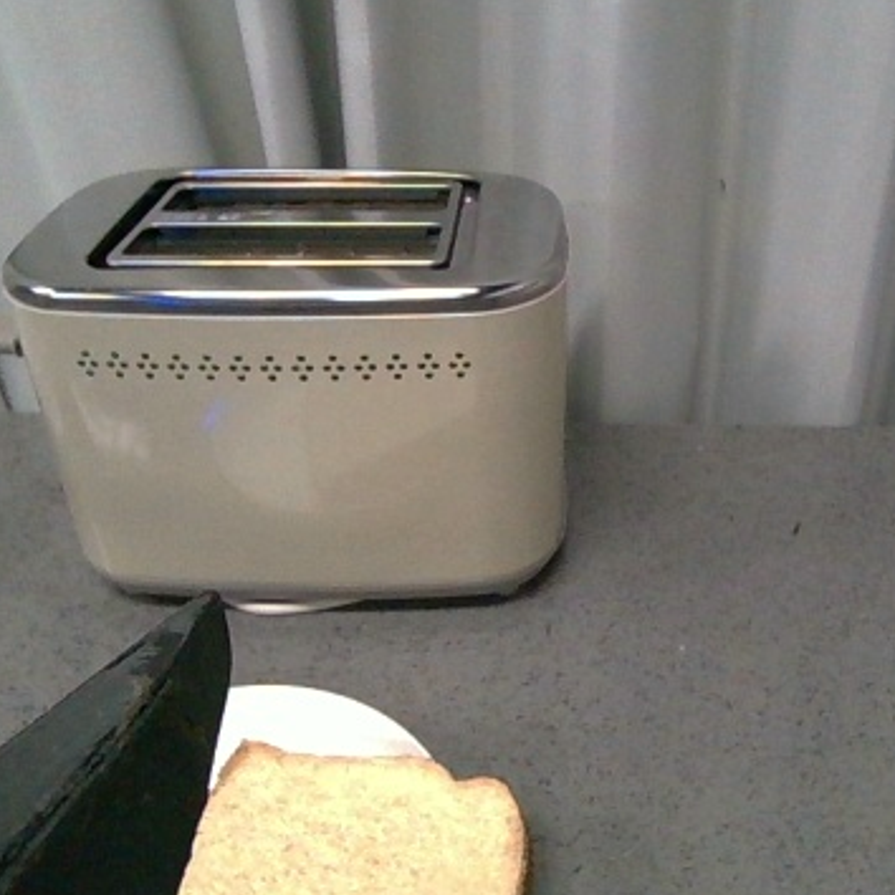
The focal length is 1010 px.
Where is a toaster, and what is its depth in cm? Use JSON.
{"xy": [299, 370], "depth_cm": 42.5}
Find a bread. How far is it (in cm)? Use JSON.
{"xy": [340, 873], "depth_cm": 35.5}
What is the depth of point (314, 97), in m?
0.598
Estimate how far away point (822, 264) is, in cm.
61.1
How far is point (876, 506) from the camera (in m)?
0.584
